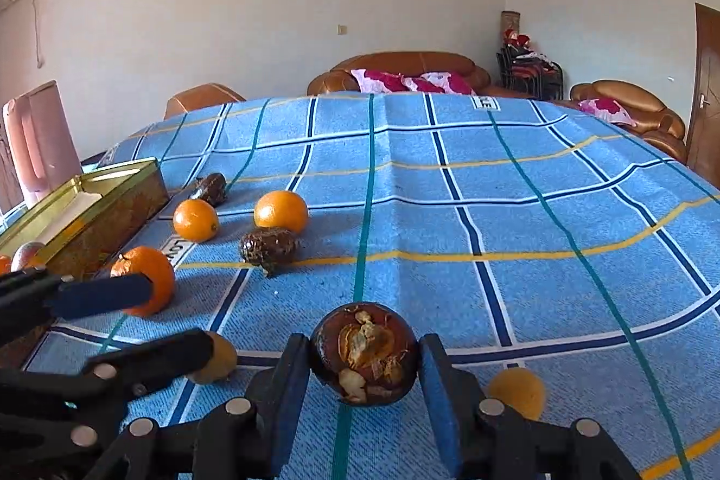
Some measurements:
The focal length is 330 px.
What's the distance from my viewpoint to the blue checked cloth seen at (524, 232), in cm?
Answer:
Around 22.7cm.
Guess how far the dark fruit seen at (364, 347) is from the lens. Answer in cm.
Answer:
10.7cm.
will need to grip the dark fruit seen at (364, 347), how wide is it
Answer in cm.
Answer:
About 3.7cm.
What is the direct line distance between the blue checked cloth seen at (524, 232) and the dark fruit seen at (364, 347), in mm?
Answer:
~177mm
